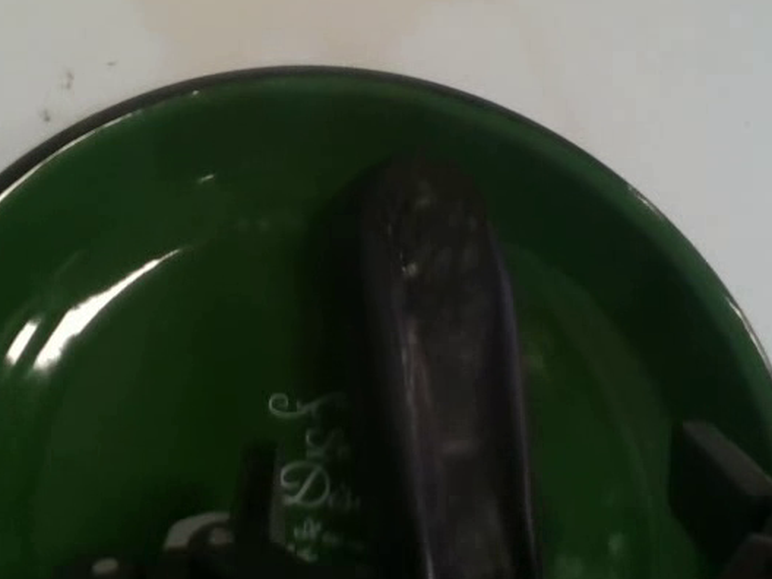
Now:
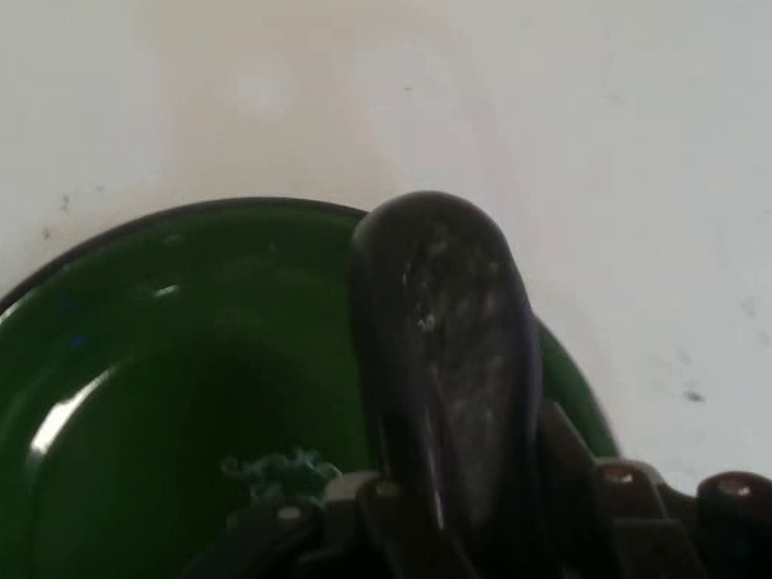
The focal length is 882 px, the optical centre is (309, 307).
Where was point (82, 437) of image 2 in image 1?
[94, 363]
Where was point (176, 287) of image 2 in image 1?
[214, 174]
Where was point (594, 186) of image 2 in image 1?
[713, 69]
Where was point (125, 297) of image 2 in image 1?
[145, 189]
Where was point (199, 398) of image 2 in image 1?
[238, 317]
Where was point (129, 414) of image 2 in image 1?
[152, 335]
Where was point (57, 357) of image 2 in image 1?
[61, 262]
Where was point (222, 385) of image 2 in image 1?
[267, 301]
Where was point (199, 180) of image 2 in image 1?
[234, 54]
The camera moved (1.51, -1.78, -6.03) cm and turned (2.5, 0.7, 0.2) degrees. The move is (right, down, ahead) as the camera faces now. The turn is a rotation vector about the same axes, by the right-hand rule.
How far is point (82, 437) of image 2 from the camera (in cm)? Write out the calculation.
Match in image 1: (94, 363)
Lens distortion: small
Corrected for the turn = (94, 363) rotated by (-2.5, -0.7, -0.2) degrees = (82, 403)
Disparity in y = 403 − 437 = -34 px
Pixels from centre = 403 − 307 = 96 px
Depth = (focal length × move down − pixels from centre × move ahead) ÷ disparity = (882 × (-1.78) − 96 × (-6.03)) ÷ (-34) = (-1569.96 − (-578.88)) ÷ (-34) = -991.08 ÷ (-34) = 29.1 cm
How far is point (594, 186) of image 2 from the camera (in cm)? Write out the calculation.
Match in image 1: (713, 69)
Lens distortion: small
Corrected for the turn = (713, 69) rotated by (-2.5, -0.7, -0.2) degrees = (695, 110)
Disparity in x = 695 − 594 = 101 px
Pixels from centre = 695 − 309 = 386 px
Depth = (focal length × move right − pixels from centre × move ahead) ÷ disparity = (882 × 1.51 − 386 × (-6.03)) ÷ 101 = (1331.82 − (-2327.58)) ÷ 101 = 3659.4 ÷ 101 = 36.2 cm
